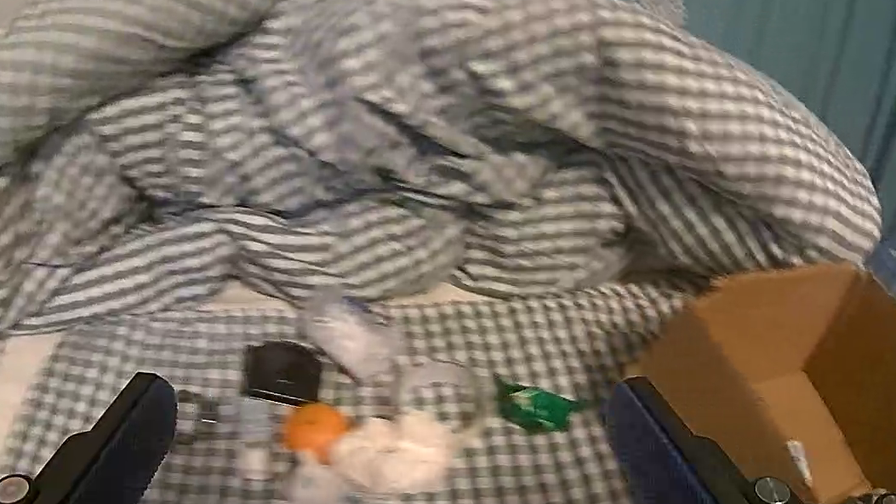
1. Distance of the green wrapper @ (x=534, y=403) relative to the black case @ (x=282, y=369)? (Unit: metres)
0.221
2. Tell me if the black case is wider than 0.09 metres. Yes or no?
No.
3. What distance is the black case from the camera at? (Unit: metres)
0.444
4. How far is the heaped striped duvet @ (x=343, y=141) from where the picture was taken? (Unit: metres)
0.459
